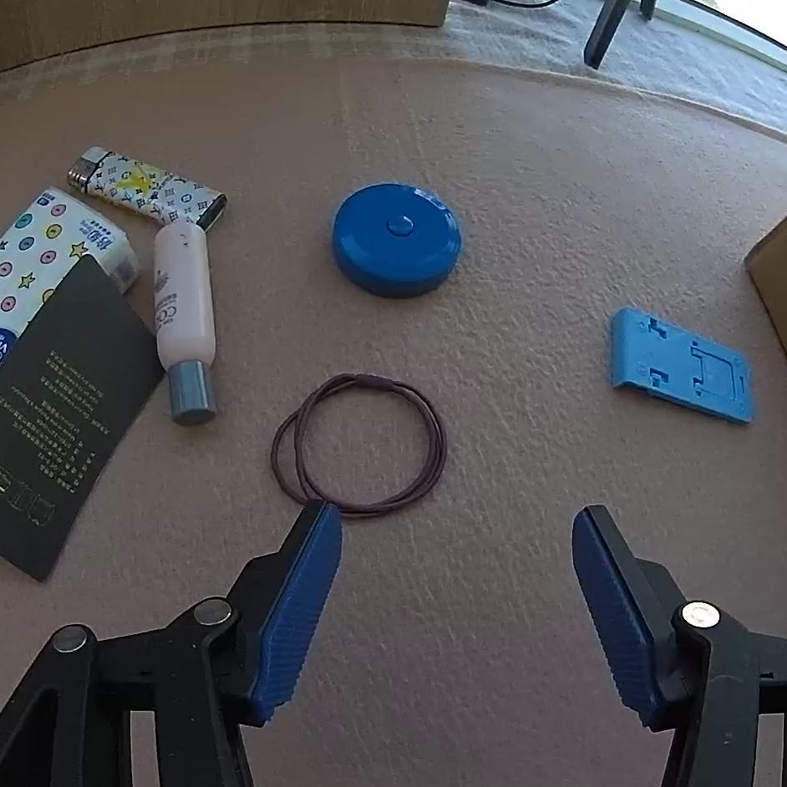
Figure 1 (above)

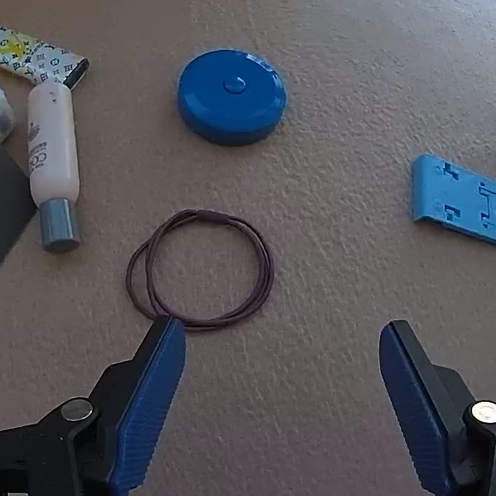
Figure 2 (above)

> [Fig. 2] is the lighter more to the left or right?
Left.
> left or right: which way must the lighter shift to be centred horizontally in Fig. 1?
Right.
